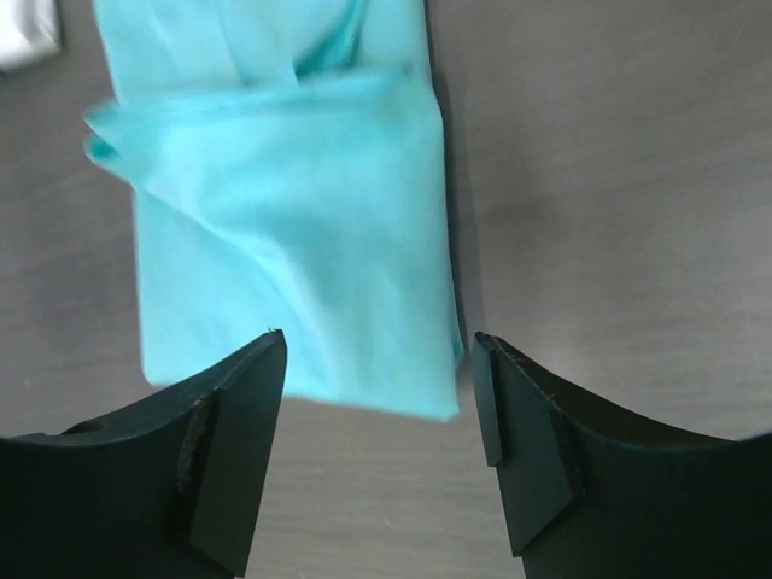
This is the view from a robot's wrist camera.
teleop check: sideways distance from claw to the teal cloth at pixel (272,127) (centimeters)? My estimate is 6.0 cm left.
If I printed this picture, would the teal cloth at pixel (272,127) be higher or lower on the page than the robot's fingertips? In the picture, the teal cloth at pixel (272,127) appears higher than the robot's fingertips.
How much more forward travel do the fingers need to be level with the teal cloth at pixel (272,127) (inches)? 5.7 in.
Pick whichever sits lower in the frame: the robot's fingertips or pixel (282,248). In the frame, the robot's fingertips appear lower than pixel (282,248).
